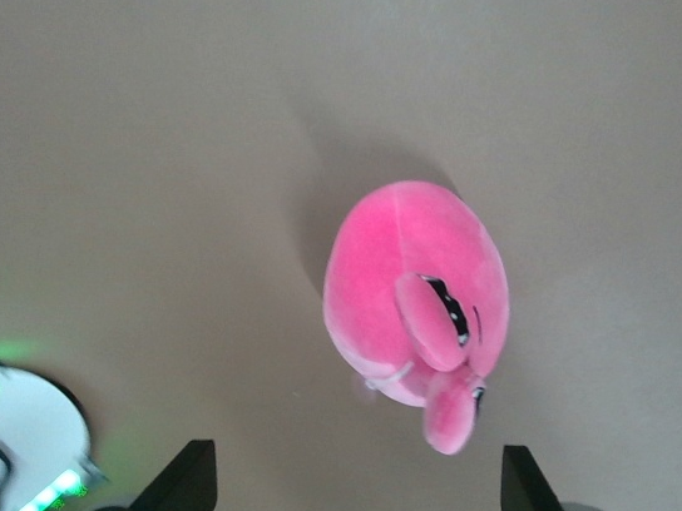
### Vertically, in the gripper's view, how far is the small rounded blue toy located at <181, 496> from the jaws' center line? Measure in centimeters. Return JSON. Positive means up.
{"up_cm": null}

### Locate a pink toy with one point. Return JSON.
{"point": [418, 299]}

